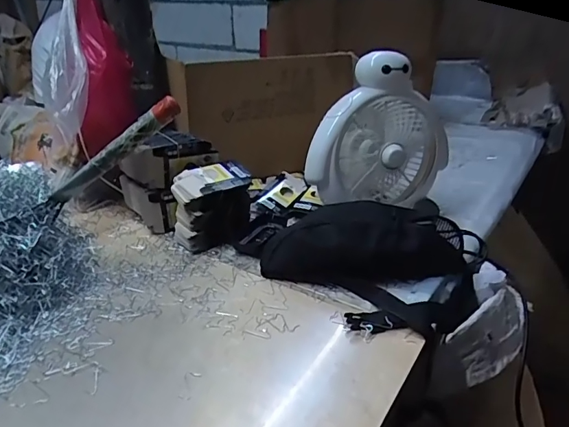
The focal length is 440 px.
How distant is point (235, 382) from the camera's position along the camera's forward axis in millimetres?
469

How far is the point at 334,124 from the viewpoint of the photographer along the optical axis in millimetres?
744

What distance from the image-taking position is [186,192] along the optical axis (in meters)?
0.67

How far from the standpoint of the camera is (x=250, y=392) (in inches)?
17.96

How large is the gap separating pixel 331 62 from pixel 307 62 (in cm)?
9.6

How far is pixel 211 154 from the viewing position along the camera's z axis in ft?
2.43

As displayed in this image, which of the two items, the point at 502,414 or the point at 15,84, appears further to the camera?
the point at 15,84

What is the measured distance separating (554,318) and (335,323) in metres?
0.93

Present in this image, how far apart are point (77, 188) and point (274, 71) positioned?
1.449 feet

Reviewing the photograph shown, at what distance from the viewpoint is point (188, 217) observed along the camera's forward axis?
0.68 metres

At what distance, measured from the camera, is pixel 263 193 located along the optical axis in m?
0.84

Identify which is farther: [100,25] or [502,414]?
[100,25]

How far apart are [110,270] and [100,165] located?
0.17 metres

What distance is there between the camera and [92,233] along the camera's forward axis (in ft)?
2.39

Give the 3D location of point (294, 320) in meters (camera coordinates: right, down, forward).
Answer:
(0.012, 0.133, 0.553)

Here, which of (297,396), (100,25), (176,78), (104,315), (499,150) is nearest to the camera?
(297,396)

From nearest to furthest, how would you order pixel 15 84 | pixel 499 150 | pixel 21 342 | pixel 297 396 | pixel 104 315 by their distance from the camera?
1. pixel 297 396
2. pixel 21 342
3. pixel 104 315
4. pixel 499 150
5. pixel 15 84

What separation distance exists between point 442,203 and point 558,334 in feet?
2.09

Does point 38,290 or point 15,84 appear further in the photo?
point 15,84

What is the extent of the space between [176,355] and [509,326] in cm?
44.1

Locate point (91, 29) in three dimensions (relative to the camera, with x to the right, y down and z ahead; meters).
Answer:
(-0.317, -0.303, 0.709)

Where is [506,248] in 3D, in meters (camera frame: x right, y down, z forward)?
(0.593, 0.095, 1.228)

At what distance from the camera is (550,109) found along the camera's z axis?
1.32 meters
